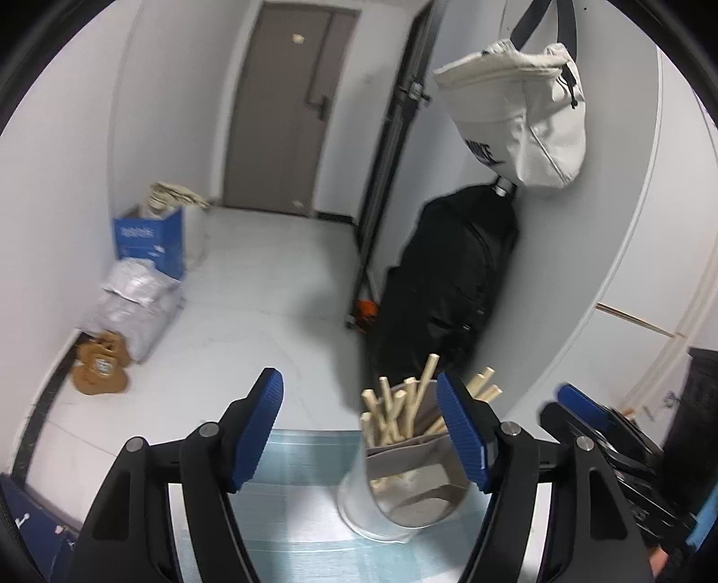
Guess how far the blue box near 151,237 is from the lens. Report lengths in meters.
0.873 m or so.
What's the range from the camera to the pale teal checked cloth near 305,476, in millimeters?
The camera is 285 mm from the pale teal checked cloth near 305,476.
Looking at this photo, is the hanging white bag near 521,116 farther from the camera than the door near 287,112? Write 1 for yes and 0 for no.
0
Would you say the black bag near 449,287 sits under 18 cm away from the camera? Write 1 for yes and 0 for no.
0
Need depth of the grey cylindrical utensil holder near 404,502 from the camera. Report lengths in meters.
Close to 0.193 m.
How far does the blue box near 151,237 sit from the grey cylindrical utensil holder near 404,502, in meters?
Approximately 1.210 m.
